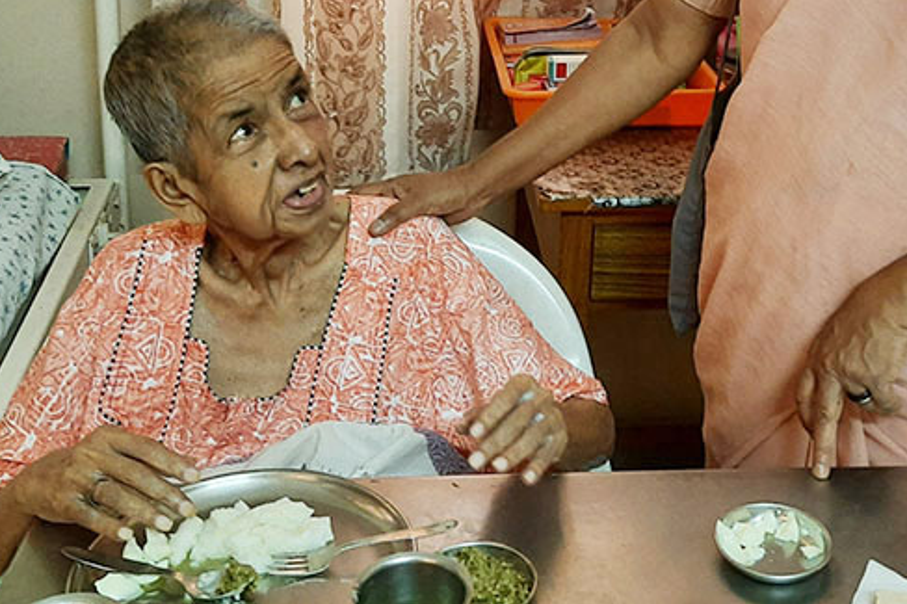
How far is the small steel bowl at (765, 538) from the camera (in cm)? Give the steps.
Edges: (715, 543), (832, 543)
Physical size ≈ 9.9 cm
Apparent size = 832 − 715 = 117 px
Focal length ≈ 1310 px
Depth = focal length × physical size / apparent size = 1310 × 9.9 / 117 = 110.8 cm
